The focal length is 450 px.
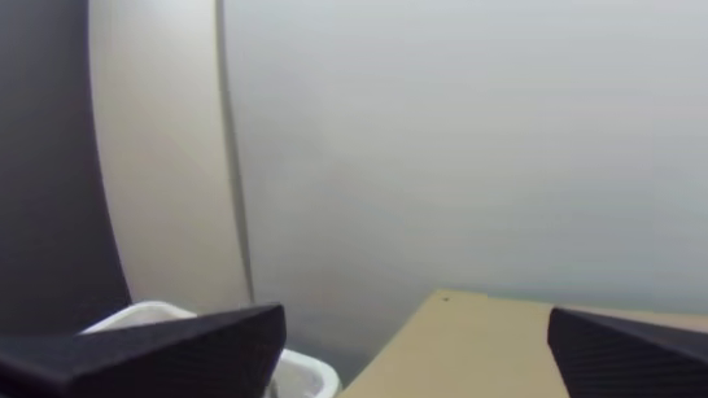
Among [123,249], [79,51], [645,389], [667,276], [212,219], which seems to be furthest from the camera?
[123,249]

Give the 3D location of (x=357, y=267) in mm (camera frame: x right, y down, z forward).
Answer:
(4, 107, 697)

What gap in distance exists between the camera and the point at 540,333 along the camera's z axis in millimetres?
465

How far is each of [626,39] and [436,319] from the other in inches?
16.32

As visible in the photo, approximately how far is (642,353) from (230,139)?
77.9 cm

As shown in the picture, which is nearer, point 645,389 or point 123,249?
point 645,389

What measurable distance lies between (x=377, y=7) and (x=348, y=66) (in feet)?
0.31

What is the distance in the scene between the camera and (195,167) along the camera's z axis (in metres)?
0.85

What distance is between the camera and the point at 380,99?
0.61 m

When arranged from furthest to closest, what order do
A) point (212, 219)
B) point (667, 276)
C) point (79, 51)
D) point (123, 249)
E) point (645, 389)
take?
point (123, 249), point (79, 51), point (212, 219), point (667, 276), point (645, 389)

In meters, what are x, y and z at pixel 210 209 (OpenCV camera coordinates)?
(-0.285, 0.020, 0.856)

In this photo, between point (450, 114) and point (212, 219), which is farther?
point (212, 219)

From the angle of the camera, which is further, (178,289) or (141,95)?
(178,289)

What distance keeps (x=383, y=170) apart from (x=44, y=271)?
948mm

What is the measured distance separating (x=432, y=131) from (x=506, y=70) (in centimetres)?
12.7

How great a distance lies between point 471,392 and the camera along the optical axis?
0.39m

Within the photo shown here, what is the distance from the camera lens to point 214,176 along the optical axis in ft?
2.70

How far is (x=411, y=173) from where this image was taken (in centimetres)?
61.1

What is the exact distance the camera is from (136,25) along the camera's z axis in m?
0.85

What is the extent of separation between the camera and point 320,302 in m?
0.75

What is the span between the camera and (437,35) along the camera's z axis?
21.40 inches

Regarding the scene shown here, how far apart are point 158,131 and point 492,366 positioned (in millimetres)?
792

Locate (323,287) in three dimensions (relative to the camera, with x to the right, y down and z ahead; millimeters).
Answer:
(-53, 148, 744)
